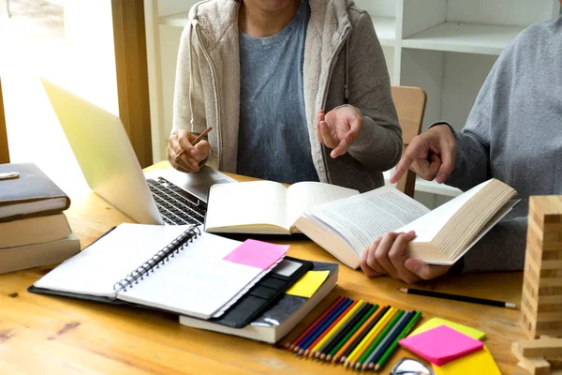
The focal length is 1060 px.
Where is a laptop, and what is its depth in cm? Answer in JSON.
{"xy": [125, 169], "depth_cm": 144.2}
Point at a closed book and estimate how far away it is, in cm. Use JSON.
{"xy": [275, 312], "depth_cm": 120.3}
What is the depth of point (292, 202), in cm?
149.7
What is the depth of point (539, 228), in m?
1.081
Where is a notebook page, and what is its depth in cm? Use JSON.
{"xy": [110, 259], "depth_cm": 133.2}
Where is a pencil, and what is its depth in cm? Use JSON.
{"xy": [459, 298], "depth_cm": 127.2}
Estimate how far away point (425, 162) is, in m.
1.528
